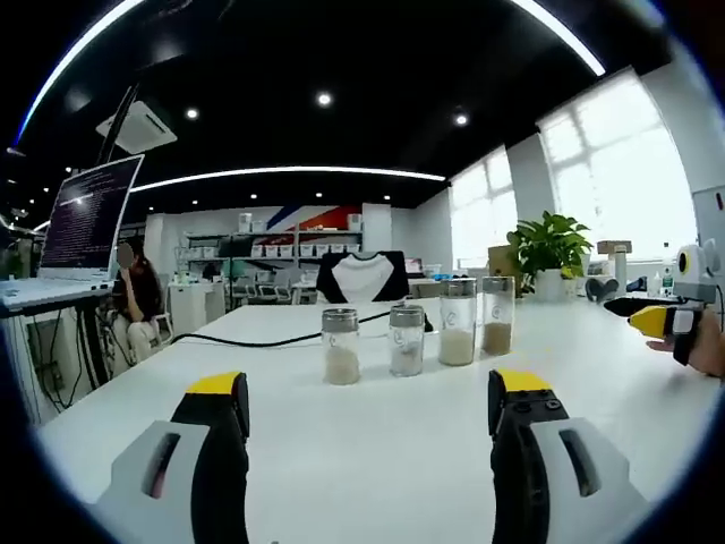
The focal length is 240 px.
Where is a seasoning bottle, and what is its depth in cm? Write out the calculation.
Pixel: (338, 320)
Opposite edges: (324, 347), (356, 346)
Size in the image = √((356 - 324)² + (347 - 346)²) = 32 px
Actual size ≈ 3.8 cm
Distance from the camera = focal length · actual size / size in the image = 240 · 3.8 / 32 = 28.5 cm
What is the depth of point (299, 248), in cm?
491.7
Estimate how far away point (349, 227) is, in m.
5.212
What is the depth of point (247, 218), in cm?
470.8
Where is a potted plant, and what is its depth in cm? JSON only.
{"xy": [547, 248], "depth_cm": 75.1}
